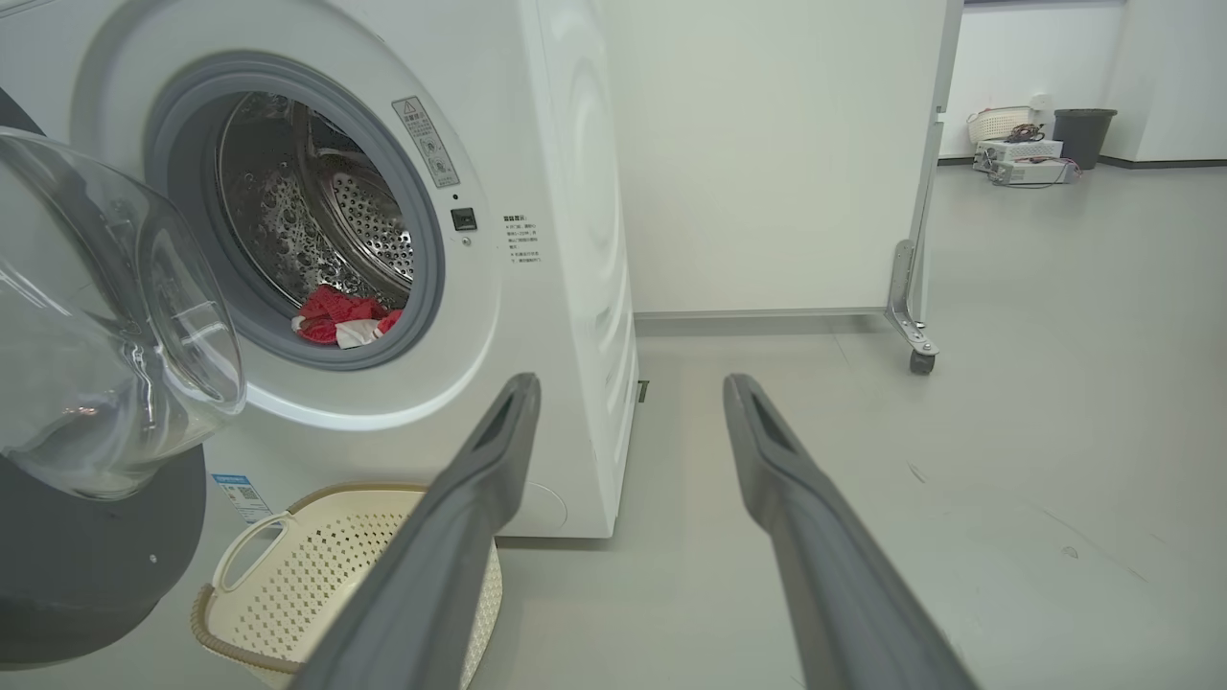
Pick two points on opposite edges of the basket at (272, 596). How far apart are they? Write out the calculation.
Real size ≈ 22.7 cm
Edges: (228, 659), (352, 484)
Apparent size = √((352 - 228)² + (659 - 484)²) = 214 px
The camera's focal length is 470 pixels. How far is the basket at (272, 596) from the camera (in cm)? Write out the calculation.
Depth = focal length × real size / apparent size = 470 × 22.7 / 214 = 49.9 cm
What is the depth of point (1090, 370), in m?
0.860
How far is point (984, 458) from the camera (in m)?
0.709
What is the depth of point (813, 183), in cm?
90.0
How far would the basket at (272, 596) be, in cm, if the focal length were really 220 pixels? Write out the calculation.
Depth = focal length × real size / apparent size = 220 × 22.7 / 214 = 23.3 cm
